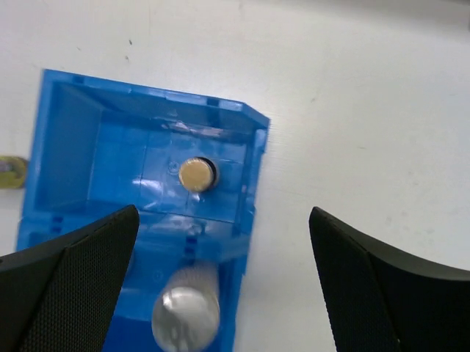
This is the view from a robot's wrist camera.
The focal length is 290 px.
- whats the distance gripper tips -> the gold cap at pixel <196, 175>
Report lengths in centimetres. Answer in JSON.
- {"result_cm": 10.2}
- What's the left-right separation from the fingertips to the silver-lidded jar at pixel <186, 309>? Report lengths in centimetres. Answer in JSON. Count left as positive.
- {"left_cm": 3.6}
- please estimate depth for the silver-lidded jar at pixel <186, 309>
Report lengths in centimetres. Answer in JSON.
- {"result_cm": 24.9}
